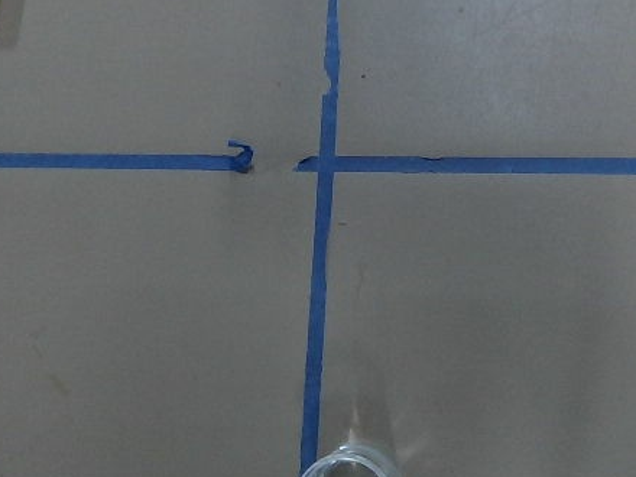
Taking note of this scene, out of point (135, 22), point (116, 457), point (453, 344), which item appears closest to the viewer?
point (453, 344)

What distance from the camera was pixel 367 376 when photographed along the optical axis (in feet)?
1.288

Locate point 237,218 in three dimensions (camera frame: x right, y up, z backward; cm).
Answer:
(-5.0, 1.2, -42.2)

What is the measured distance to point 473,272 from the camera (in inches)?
15.33

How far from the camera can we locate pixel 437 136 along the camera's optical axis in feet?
1.329

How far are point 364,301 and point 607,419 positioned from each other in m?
0.152

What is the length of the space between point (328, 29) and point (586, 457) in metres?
0.300

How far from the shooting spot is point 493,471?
0.372 meters

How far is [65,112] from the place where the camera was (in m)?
0.455

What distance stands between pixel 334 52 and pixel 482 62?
3.70 inches

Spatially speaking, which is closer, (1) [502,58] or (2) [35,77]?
(1) [502,58]

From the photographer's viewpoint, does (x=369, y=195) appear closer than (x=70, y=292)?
Yes

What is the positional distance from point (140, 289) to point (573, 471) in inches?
10.86

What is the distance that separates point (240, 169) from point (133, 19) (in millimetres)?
131

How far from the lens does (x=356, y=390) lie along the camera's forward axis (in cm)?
39.3

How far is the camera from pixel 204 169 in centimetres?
43.1

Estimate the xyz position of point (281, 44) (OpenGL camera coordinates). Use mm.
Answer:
(-24, 126, -434)

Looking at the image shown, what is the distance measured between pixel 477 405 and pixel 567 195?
13.3cm

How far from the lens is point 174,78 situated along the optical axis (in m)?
0.444

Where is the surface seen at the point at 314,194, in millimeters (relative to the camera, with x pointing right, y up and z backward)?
(-2, 27, -415)

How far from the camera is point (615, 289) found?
0.372 metres

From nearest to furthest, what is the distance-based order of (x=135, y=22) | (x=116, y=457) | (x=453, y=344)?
(x=453, y=344) < (x=116, y=457) < (x=135, y=22)

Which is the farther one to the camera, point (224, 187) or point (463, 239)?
point (224, 187)
